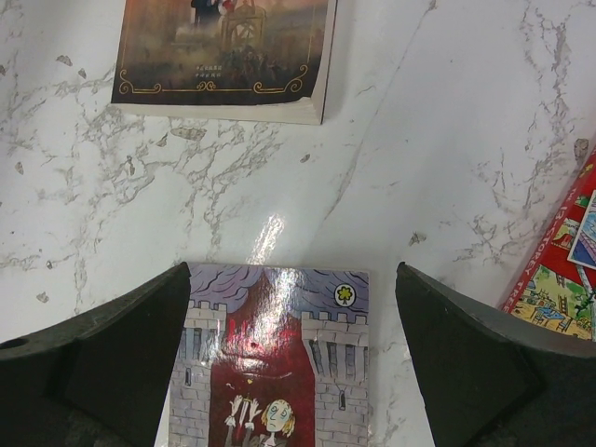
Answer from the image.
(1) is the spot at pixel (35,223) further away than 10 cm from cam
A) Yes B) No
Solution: A
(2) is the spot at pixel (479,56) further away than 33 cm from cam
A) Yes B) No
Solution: B
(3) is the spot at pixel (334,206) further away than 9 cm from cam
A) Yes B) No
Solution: A
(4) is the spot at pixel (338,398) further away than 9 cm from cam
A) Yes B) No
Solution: A
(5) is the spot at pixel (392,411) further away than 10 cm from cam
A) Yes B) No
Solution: A
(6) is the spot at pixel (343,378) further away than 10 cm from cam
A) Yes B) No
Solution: A
